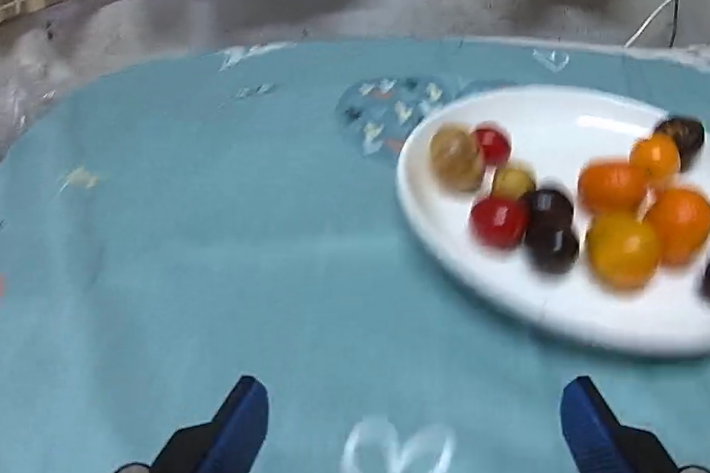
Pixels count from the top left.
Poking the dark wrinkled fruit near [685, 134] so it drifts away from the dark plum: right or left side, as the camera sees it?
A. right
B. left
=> B
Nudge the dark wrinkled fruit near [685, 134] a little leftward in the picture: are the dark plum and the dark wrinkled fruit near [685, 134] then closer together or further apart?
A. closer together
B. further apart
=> A
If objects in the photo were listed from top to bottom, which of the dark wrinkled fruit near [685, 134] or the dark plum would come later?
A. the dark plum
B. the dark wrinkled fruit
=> A
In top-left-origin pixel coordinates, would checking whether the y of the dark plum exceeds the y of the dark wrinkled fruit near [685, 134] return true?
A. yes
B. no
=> A
